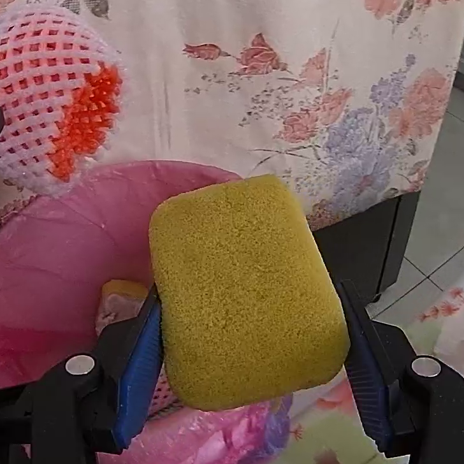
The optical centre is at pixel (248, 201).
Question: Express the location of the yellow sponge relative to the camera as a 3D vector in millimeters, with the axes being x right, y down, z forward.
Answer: (-2, 25, 101)

